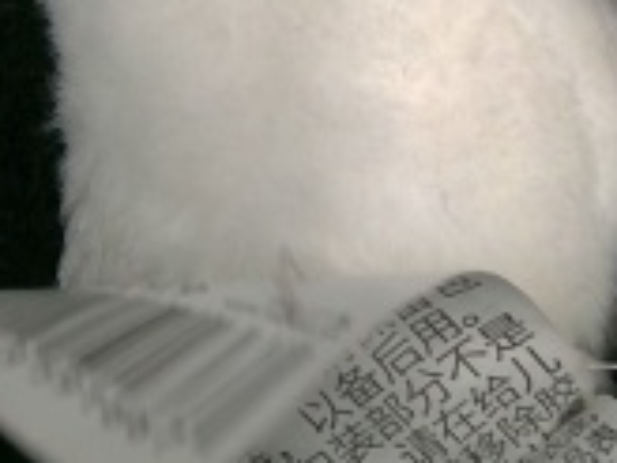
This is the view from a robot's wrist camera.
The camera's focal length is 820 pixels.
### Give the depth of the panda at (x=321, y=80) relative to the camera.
10.9 cm

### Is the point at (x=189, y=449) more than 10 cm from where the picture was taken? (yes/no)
no

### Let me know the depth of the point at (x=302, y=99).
10.9 cm

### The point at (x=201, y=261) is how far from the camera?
10.4 cm

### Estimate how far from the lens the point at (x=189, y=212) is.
10.5 cm

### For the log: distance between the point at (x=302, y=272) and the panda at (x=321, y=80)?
2.6 cm

